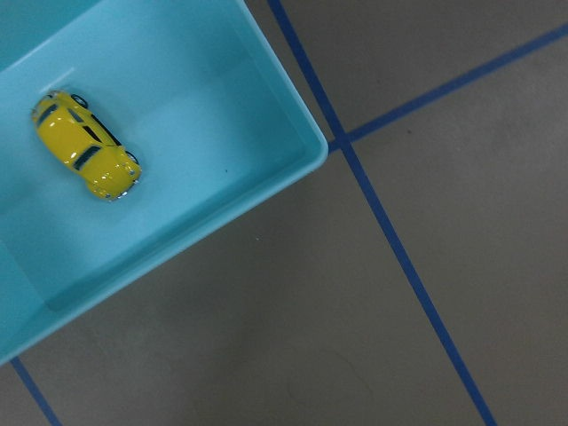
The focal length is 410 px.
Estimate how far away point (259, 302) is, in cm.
40.7
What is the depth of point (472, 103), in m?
0.376
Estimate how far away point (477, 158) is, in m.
0.381
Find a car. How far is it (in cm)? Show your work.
Pixel: (67, 128)
Edge pixels: (43, 98), (126, 192)
Span in the image = sqrt((126 - 43)^2 + (192 - 98)^2) = 125 px
Real span ≈ 11.2 cm
Distance = focal length * real span / span in the image = 410 * 11.2 / 125 = 36.7 cm
